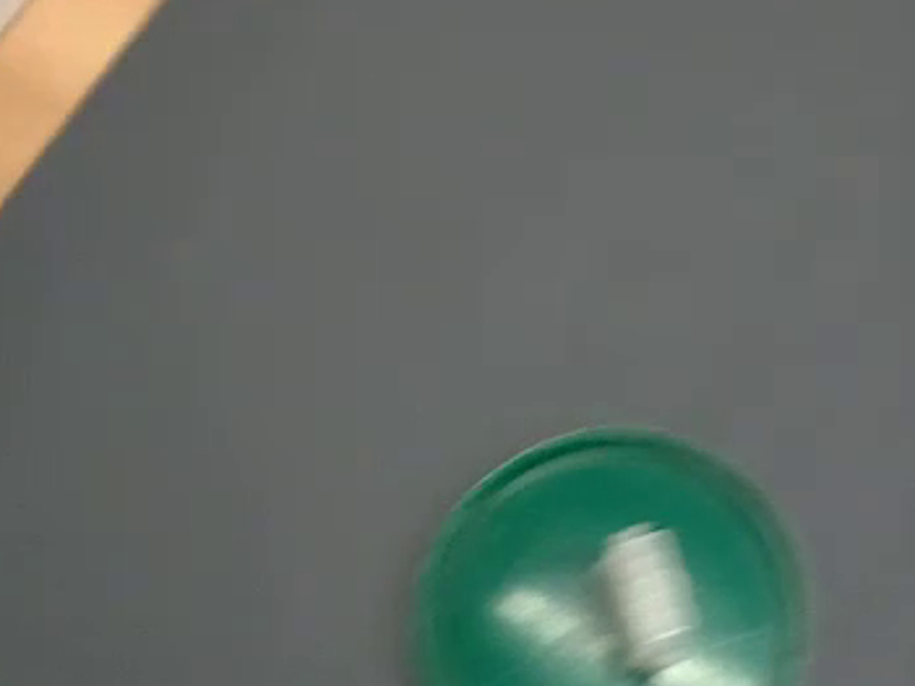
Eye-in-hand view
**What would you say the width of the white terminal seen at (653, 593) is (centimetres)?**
1.9

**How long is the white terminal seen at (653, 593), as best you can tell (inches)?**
1.3

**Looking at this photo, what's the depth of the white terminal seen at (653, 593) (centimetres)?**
36.7

